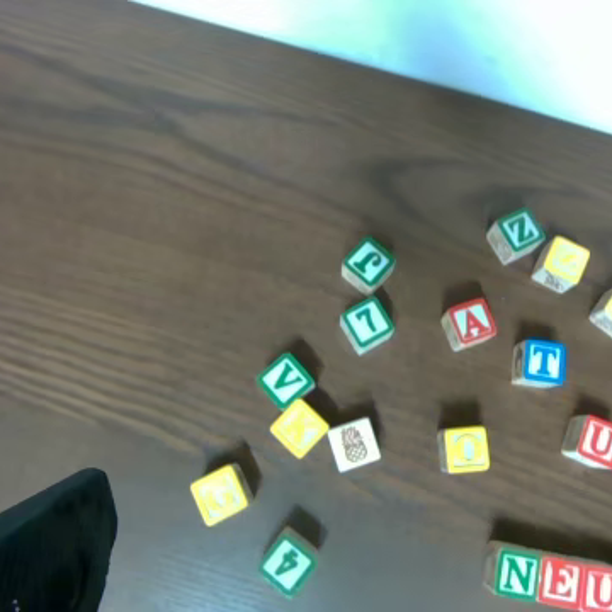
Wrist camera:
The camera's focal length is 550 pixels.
- camera to the yellow cube at (298, 427) distance pls
- Close to 382 millimeters.
- Still short of the yellow-faced cube at (220, 490) after the jaws advance 100 millimeters straight ahead?
- Yes.
- Looking down from my wrist, is the yellow cube at (298, 427) off to my left?
- Yes.
